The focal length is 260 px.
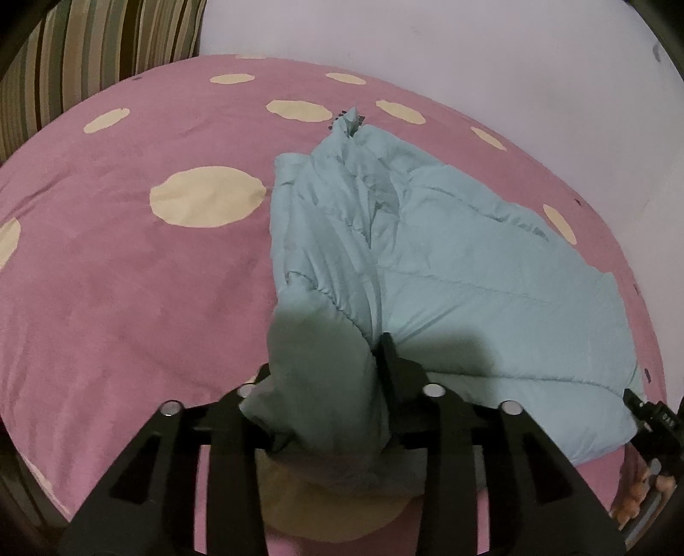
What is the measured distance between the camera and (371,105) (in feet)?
1.383

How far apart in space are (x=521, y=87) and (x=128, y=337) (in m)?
0.924

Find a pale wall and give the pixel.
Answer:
[470, 51]

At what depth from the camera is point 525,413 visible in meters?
0.060

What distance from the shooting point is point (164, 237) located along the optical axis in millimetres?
152

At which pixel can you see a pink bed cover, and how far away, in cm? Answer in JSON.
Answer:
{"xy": [128, 278], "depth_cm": 12.6}

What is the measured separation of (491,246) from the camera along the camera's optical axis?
7.30 inches

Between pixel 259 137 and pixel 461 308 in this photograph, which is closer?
pixel 461 308

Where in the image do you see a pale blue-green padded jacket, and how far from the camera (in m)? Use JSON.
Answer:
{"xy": [470, 265], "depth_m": 0.174}

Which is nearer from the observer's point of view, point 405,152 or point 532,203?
point 405,152

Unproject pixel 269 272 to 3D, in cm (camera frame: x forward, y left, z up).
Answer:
(15.9, 4.5, 0.3)

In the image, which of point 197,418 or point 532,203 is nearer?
point 197,418

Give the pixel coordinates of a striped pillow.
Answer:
(98, 56)

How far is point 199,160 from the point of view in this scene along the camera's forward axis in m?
0.216

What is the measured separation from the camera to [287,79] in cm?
44.5

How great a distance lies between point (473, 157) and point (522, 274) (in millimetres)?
318

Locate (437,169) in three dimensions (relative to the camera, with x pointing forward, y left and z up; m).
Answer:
(0.218, -0.088, 0.100)

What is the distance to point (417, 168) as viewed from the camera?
0.216 m

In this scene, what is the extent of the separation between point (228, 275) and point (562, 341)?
0.818 feet

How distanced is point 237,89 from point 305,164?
35.5 centimetres

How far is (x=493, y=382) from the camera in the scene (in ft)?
0.408
